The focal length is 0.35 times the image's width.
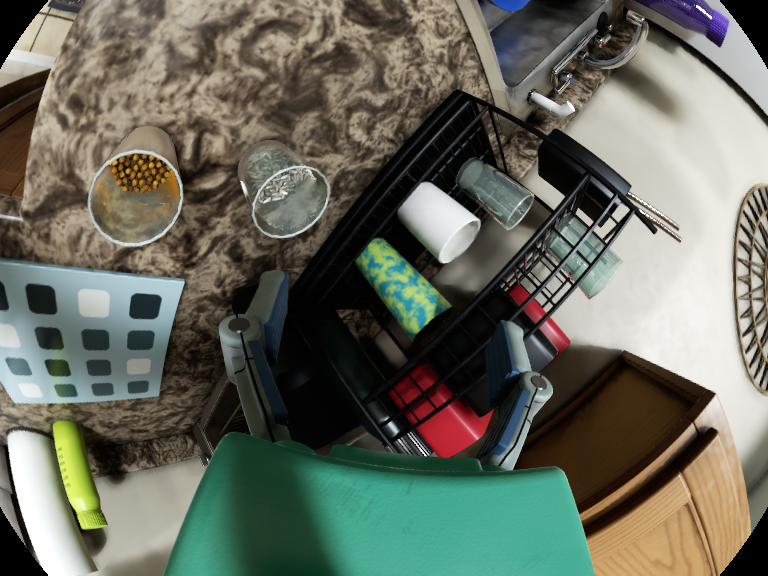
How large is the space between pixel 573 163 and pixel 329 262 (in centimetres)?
35.7

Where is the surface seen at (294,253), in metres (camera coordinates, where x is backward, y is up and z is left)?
(-0.359, 0.049, 0.126)

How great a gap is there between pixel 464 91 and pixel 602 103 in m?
0.417

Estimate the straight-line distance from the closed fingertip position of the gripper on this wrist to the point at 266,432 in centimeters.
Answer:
8.1

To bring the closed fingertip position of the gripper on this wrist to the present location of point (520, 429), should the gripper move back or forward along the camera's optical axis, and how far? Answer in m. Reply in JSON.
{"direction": "back", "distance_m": 0.060}

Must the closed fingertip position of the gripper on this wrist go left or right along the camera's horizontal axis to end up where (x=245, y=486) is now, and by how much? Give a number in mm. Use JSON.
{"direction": "left", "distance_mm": 26}

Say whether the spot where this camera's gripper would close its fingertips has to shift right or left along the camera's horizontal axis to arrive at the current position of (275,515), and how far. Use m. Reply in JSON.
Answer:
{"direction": "left", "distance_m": 0.020}

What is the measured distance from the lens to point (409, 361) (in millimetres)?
299

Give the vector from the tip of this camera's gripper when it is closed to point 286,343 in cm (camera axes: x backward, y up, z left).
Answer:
(-17.7, -5.1, 12.3)

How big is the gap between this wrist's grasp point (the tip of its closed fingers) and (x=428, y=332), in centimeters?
26.9

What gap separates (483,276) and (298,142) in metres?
0.411

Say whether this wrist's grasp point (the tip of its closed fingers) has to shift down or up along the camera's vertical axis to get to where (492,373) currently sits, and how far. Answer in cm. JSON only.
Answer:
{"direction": "down", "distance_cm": 2.3}

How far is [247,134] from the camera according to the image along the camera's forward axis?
19.5 cm

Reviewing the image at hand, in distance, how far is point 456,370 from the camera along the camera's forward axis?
0.892ft

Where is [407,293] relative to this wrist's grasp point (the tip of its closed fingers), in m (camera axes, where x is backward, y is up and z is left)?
(-0.215, 0.009, -0.025)

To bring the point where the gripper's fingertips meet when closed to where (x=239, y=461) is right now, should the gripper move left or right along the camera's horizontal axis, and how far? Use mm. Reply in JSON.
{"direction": "left", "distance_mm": 28}

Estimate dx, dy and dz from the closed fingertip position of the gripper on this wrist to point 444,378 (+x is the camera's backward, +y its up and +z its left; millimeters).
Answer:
(-151, -84, -62)

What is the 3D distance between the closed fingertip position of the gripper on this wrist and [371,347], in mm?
513

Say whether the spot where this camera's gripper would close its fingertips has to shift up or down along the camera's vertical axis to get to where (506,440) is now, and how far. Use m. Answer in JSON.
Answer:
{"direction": "down", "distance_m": 0.028}

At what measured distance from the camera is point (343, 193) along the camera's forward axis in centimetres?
33.3
